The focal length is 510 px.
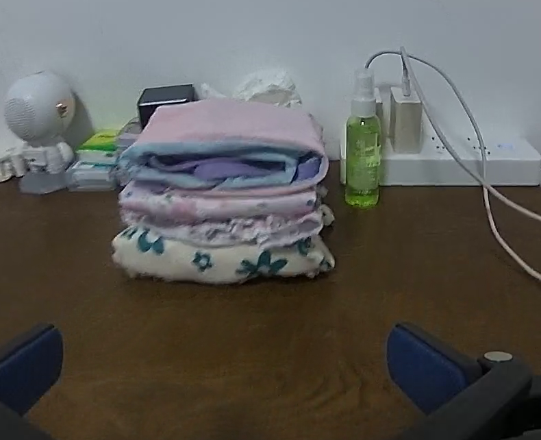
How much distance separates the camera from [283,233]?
342 mm

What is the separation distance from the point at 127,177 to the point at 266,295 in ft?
0.424

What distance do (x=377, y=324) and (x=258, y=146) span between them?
0.465 ft

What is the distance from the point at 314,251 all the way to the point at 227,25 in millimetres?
272

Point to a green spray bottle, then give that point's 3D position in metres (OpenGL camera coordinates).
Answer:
(364,151), at (0.084, 0.061, -0.450)

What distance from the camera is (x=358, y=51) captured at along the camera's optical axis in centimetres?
49.5

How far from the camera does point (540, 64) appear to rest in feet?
1.539

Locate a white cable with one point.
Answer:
[526,266]

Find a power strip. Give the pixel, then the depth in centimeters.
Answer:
[426,170], 49.2 centimeters

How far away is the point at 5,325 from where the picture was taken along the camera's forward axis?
13.74 inches

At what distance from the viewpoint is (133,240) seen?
1.206 feet

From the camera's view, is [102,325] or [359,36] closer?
[102,325]

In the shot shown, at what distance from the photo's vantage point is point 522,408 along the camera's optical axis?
0.080 metres

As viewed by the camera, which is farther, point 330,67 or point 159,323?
point 330,67

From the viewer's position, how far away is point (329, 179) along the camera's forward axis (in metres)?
0.521

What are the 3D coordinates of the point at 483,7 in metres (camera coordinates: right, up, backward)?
(0.218, 0.209, -0.452)

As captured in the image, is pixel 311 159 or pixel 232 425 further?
pixel 311 159

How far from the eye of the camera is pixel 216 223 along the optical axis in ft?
1.148

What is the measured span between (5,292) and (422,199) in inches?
15.08

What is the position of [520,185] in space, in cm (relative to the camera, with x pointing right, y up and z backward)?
(26.0, 3.4, -48.6)
